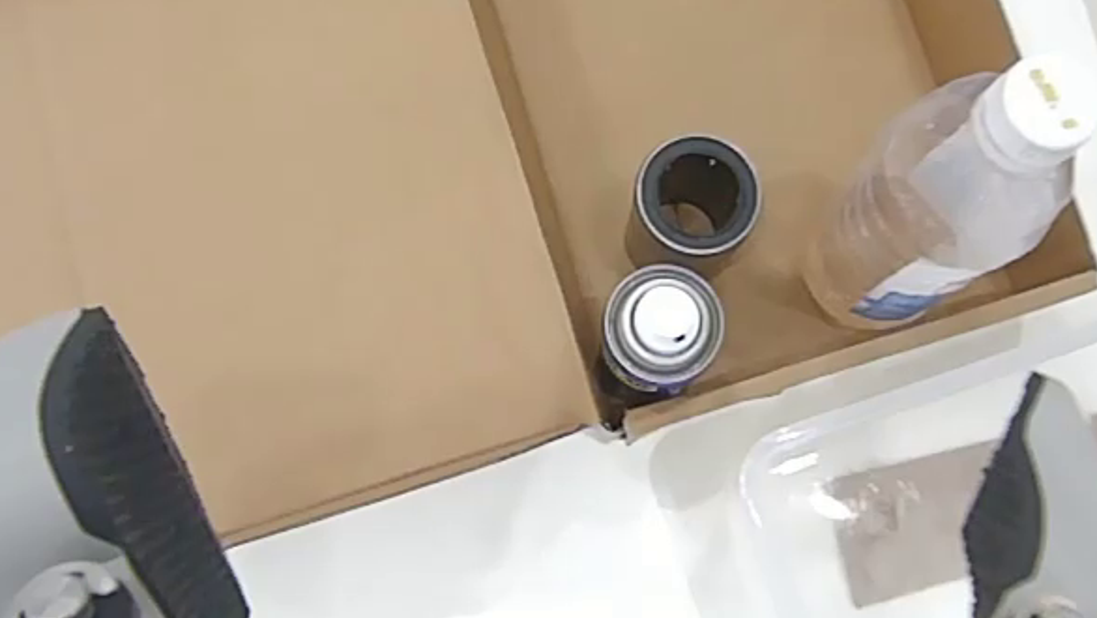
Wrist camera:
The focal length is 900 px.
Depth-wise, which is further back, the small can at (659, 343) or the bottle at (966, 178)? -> small can
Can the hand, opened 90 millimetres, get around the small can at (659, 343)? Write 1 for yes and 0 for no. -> 1
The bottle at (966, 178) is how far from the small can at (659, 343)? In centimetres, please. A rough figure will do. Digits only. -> 11
